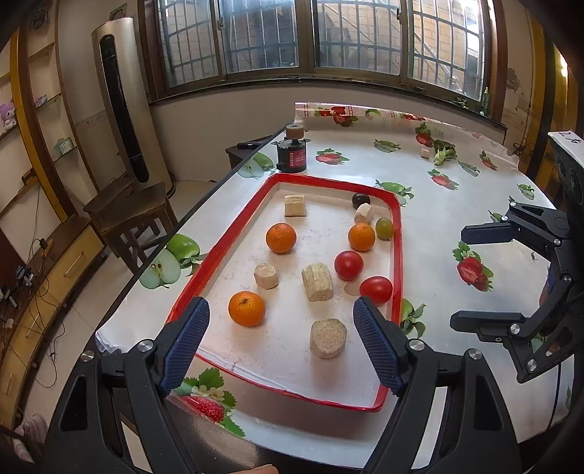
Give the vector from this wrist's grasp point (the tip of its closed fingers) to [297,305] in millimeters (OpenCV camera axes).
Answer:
(17, 33, 92)

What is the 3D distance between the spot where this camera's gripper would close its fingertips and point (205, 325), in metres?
0.047

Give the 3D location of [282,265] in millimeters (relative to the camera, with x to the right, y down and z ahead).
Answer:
(2, 31, 262)

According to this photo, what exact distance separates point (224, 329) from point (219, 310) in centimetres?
2.3

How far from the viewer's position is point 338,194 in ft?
1.138

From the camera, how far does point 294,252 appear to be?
0.275 m

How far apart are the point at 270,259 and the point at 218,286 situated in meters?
0.071

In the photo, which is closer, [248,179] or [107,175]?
[248,179]

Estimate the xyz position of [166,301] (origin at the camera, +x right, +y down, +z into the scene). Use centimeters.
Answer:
(-13.0, 7.1, 22.6)

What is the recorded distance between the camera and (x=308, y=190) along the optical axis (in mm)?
362

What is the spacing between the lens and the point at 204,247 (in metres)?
0.288

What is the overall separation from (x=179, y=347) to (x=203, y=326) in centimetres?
2.9

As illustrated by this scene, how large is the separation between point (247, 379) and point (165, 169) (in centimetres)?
204.3

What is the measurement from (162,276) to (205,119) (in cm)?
166.7

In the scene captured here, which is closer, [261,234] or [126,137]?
[261,234]

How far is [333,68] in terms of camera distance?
110.5 cm

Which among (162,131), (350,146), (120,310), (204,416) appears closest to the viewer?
(204,416)

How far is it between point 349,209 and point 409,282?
0.473 ft

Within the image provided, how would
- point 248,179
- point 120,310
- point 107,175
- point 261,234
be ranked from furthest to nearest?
point 107,175 > point 248,179 > point 261,234 > point 120,310

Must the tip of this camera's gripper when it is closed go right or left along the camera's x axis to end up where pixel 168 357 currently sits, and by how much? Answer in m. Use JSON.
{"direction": "left", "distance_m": 0.040}

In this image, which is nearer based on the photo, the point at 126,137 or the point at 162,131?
the point at 126,137

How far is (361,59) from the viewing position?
3.503 ft

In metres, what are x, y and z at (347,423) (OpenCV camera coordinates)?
(0.055, 0.151, 0.132)

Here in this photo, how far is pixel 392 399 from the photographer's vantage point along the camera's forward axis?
0.142 m

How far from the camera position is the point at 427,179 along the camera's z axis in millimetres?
393

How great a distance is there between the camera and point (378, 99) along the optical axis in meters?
1.065

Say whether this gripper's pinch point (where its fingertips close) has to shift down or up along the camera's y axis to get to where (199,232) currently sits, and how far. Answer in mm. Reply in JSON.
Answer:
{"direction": "up", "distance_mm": 45}
